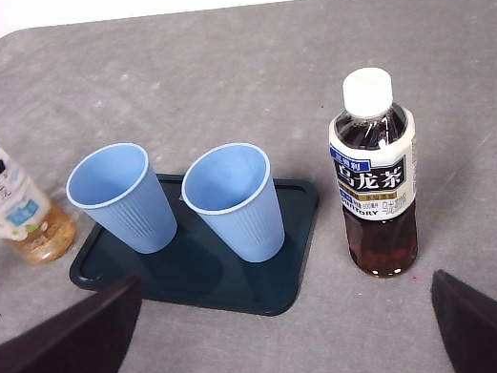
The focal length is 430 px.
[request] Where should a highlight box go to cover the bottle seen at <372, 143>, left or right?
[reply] right
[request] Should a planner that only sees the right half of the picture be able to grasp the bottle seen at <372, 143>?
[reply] yes
